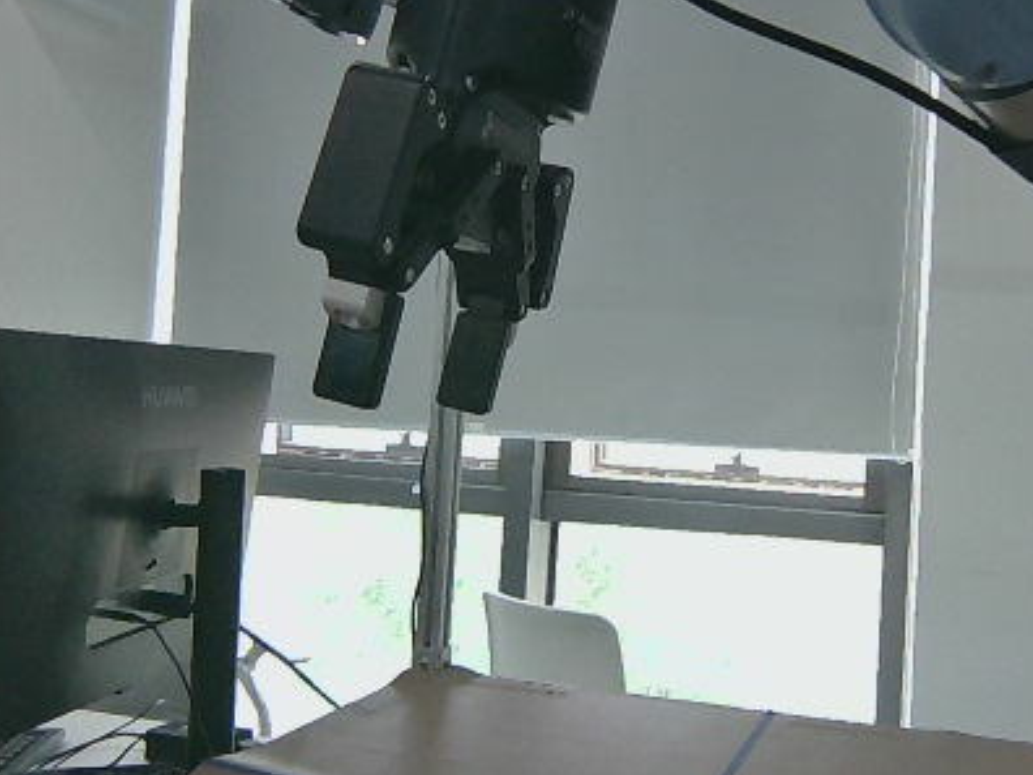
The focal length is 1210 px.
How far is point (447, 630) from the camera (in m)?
1.373
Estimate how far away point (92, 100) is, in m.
2.609
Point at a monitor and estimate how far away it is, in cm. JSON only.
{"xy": [66, 572], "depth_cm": 99.6}
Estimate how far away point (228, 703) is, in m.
1.113
